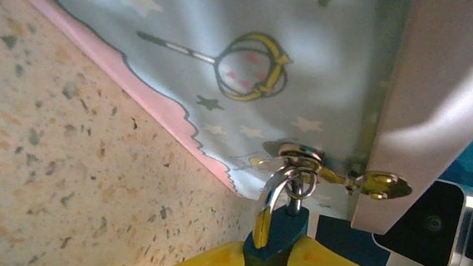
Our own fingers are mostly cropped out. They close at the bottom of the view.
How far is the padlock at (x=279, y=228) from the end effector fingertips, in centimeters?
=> 1.1 cm
